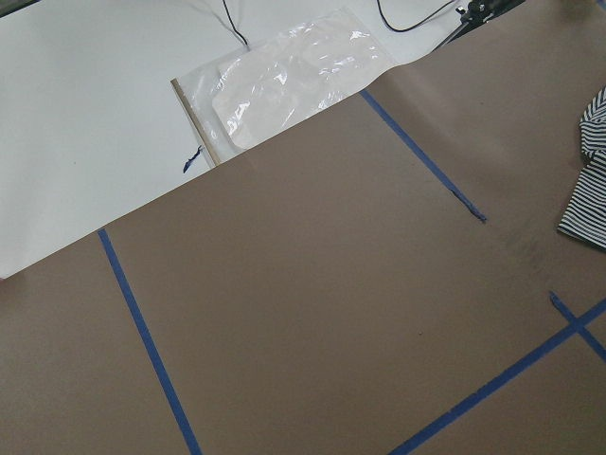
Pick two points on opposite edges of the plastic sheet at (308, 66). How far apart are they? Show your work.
Real size: about 36.0 cm
Endpoints: (198, 120), (372, 36)
Size in the image = sqrt((372 - 198)^2 + (120 - 36)^2) = 193 px
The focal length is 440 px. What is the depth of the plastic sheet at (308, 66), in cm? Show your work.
Distance = focal length * real size / size in the image = 440 * 36.0 / 193 = 82.1 cm
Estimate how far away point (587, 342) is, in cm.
45.4
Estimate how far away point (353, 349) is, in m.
0.472
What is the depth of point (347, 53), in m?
0.812
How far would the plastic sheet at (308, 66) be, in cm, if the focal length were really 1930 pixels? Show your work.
Distance = focal length * real size / size in the image = 1930 * 36.0 / 193 = 360.0 cm
